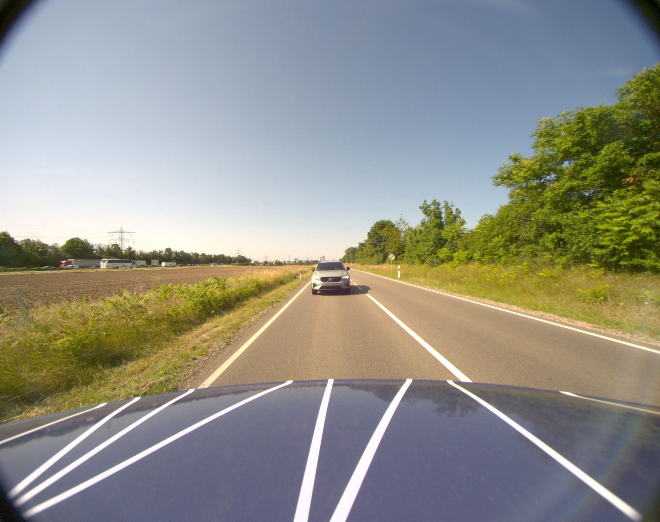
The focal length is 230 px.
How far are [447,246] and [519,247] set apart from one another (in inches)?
287

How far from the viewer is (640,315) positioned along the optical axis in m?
5.93

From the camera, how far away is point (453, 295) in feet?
35.0

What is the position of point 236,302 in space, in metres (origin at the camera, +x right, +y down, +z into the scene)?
(-4.06, 1.69, 9.95)

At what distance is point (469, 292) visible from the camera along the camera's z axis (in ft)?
35.7

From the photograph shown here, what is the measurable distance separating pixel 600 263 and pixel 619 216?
1.63m

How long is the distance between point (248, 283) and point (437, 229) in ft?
55.1

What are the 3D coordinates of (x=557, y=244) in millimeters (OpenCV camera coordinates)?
(10194, -857, 10440)

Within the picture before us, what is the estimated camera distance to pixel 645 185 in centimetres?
726

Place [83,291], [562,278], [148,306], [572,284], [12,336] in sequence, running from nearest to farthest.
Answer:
[12,336], [148,306], [572,284], [562,278], [83,291]

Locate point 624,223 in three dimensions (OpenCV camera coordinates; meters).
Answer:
(8.84, -1.21, 6.98)

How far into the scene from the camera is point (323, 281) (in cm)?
1045

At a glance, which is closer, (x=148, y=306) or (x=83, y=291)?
(x=148, y=306)

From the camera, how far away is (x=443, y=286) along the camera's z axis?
13.1 meters

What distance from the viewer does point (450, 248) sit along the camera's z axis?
63.9 ft

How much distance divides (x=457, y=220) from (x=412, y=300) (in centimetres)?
1294

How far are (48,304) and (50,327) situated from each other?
8702 mm

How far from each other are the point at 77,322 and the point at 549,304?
12660 mm

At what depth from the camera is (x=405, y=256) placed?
1301 inches

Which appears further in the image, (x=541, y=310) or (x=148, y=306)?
(x=541, y=310)

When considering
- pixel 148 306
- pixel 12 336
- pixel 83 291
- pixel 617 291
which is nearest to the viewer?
pixel 12 336

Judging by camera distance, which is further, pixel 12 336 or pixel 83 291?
pixel 83 291

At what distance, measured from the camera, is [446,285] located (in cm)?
1423
